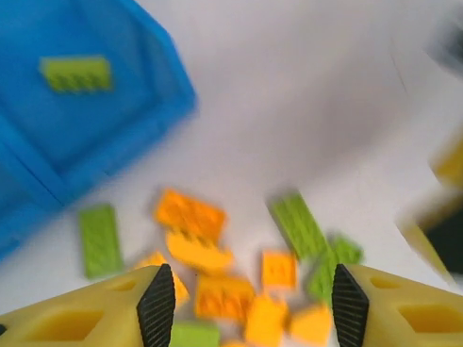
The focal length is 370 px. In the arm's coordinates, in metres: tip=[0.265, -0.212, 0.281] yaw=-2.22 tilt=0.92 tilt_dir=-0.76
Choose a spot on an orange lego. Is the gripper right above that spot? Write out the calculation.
Orange lego: at (180, 211)
Where the gripper would land: (214, 318)
Error right in the picture ≈ -0.035 m
Error up in the picture ≈ 0.090 m
Picture right, in the arm's axes = (cos(yaw), sin(yaw)) = (cos(-2.22), sin(-2.22)) = (-0.605, -0.797)
Picture up, in the arm's axes = (-sin(yaw), cos(yaw)) = (0.797, -0.605)
Move = error right × picture right + error up × picture up = -0.035 × (-0.605, -0.797) + 0.090 × (0.797, -0.605) = (0.093, -0.027) m
New position = tip + move = (0.265, -0.212) + (0.093, -0.027) = (0.358, -0.239) m
Distance to move = √(0.093² + (-0.027)²) = 0.097 m
Lined up (within 0.02 m)? 0.097 ≥ 0.02, so no
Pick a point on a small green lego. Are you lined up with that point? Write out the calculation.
Small green lego: at (98, 219)
Where the gripper would land: (214, 318)
Error right in the picture ≈ -0.109 m
Error up in the picture ≈ 0.084 m
Picture right, in the arm's axes = (cos(yaw), sin(yaw)) = (cos(-2.22), sin(-2.22)) = (-0.605, -0.797)
Picture up, in the arm's axes = (-sin(yaw), cos(yaw)) = (0.797, -0.605)
Move = error right × picture right + error up × picture up = -0.109 × (-0.605, -0.797) + 0.084 × (0.797, -0.605) = (0.133, 0.036) m
New position = tip + move = (0.265, -0.212) + (0.133, 0.036) = (0.398, -0.176) m
Distance to move = √(0.133² + 0.036²) = 0.138 m
Lined up (within 0.02 m)? 0.138 ≥ 0.02, so no
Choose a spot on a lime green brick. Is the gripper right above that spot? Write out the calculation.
Lime green brick: at (79, 74)
Where the gripper would land: (214, 318)
Error right in the picture ≈ -0.146 m
Error up in the picture ≈ 0.227 m
Picture right, in the arm's axes = (cos(yaw), sin(yaw)) = (cos(-2.22), sin(-2.22)) = (-0.605, -0.797)
Picture up, in the arm's axes = (-sin(yaw), cos(yaw)) = (0.797, -0.605)
Move = error right × picture right + error up × picture up = -0.146 × (-0.605, -0.797) + 0.227 × (0.797, -0.605) = (0.269, -0.021) m
New position = tip + move = (0.265, -0.212) + (0.269, -0.021) = (0.534, -0.233) m
Distance to move = √(0.269² + (-0.021)²) = 0.270 m
Lined up (within 0.02 m)? 0.270 ≥ 0.02, so no
